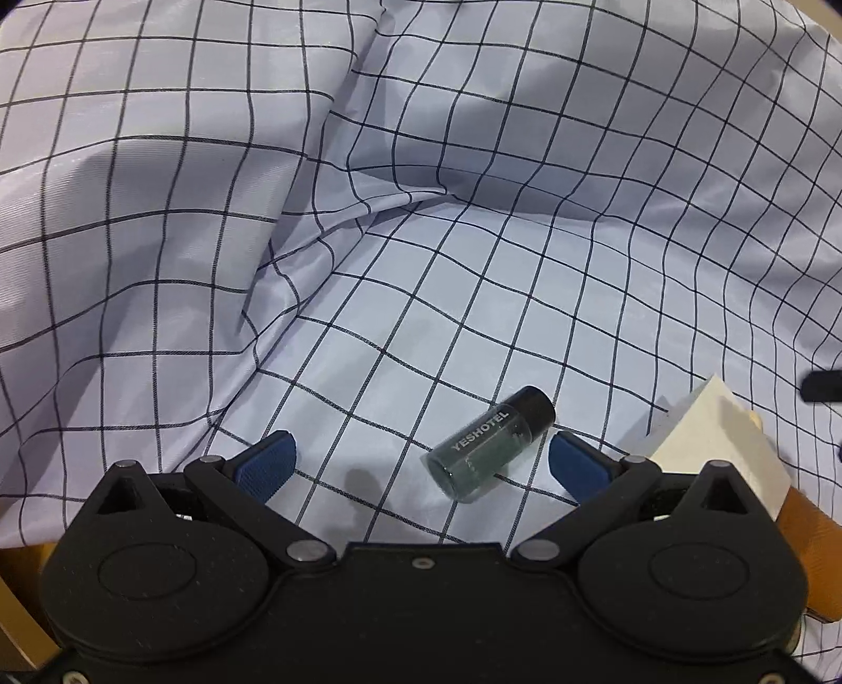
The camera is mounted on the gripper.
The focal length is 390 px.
Q: Find a checked cloth and give the pixel.
A: (474,295)
Q: Can you see the white box?
A: yes
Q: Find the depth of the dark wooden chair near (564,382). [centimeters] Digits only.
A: not in view
